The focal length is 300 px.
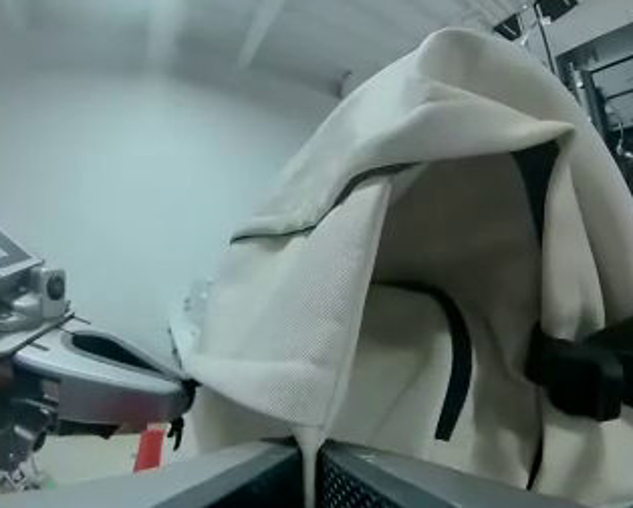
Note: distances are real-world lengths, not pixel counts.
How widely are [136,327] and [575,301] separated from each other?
225.1 cm

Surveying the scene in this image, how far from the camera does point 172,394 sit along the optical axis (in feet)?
0.510

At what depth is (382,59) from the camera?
8.351 feet

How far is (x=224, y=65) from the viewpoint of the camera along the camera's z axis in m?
2.296

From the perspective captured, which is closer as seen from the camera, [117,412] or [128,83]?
[117,412]

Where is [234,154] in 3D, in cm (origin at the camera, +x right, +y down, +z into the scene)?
(-62.6, -77.6, 227.8)

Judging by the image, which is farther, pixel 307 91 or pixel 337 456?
pixel 307 91

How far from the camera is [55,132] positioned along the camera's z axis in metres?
1.693

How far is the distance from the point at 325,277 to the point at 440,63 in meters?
0.120

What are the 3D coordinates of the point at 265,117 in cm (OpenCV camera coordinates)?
(-42.0, -112.7, 241.6)

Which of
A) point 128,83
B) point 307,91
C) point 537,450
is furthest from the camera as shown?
point 307,91

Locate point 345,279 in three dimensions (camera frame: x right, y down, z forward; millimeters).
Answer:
(10, 9, 108)

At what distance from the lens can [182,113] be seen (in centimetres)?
211.5

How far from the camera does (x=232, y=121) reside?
229.2 cm

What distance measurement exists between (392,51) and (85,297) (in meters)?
3.097

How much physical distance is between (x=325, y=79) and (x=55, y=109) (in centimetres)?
227.5

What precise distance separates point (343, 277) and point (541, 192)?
0.095 meters

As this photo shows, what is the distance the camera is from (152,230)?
1.964 meters

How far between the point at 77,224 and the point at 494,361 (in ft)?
7.671

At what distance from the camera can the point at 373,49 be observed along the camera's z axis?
7.967 ft

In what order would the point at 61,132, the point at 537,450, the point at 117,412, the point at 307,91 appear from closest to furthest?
1. the point at 537,450
2. the point at 117,412
3. the point at 61,132
4. the point at 307,91

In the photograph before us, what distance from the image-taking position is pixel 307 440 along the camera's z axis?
93 mm

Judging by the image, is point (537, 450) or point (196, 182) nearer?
point (537, 450)
